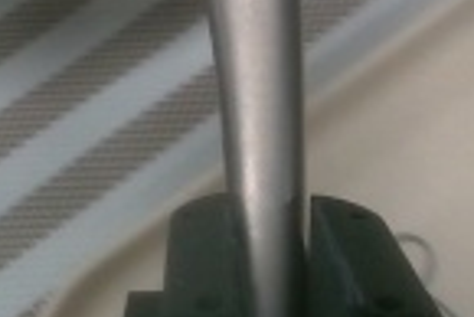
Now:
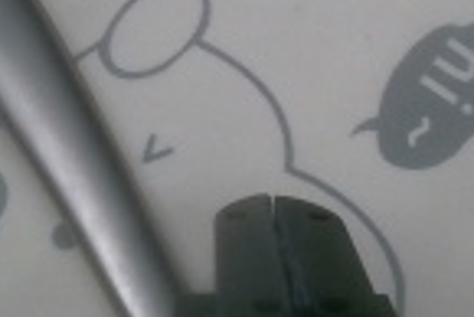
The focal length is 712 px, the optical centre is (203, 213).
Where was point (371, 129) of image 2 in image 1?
out of view
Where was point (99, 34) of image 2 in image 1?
hidden
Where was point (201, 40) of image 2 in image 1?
hidden
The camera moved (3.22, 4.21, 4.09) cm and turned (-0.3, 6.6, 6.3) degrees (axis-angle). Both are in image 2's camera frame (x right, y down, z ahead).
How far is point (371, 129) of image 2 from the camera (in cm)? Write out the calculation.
In image 1: out of view, so can't triangulate
Depth ~ 12.0 cm
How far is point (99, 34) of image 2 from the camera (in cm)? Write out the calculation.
In image 1: hidden, so can't triangulate
Depth ~ 12.1 cm
